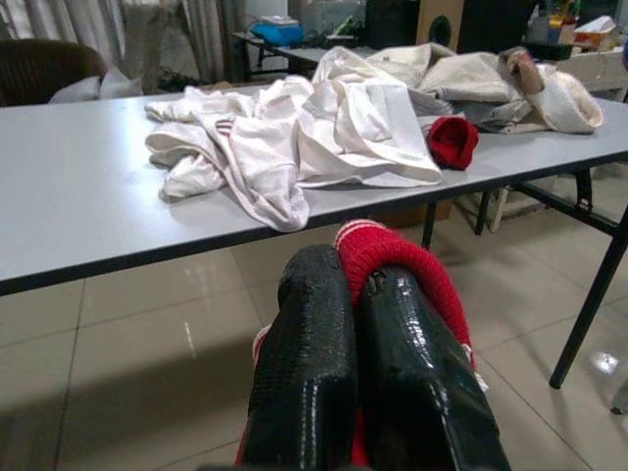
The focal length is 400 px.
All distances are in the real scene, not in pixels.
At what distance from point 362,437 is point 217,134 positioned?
47.3 cm

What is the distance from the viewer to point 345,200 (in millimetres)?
455

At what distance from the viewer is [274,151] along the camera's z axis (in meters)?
0.48

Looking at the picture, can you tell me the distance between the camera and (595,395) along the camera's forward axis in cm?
102.9

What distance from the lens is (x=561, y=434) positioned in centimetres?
94.5

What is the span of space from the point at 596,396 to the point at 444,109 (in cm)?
92.4

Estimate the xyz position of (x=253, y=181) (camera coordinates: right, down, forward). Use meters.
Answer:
(-0.067, -0.059, 0.436)

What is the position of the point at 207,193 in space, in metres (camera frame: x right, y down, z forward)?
(-0.127, -0.049, 0.475)

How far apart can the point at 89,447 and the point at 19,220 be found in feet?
2.38

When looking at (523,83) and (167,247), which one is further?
(523,83)

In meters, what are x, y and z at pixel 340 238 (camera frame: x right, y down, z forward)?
(0.005, 0.001, 0.087)

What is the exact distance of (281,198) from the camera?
41.0 centimetres

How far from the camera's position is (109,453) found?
0.90 meters

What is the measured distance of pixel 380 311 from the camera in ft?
0.22

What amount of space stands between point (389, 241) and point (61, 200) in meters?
0.50

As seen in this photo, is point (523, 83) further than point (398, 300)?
Yes

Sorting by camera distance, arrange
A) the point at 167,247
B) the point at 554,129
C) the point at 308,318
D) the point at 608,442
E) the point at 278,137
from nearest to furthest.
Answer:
the point at 308,318
the point at 167,247
the point at 278,137
the point at 554,129
the point at 608,442

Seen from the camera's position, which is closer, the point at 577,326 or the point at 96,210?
the point at 96,210

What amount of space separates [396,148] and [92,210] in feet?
1.20

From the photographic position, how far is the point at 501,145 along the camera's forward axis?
2.021ft

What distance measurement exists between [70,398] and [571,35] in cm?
193.2

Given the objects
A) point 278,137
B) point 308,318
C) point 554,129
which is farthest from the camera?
point 554,129

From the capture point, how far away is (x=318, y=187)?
0.48 metres
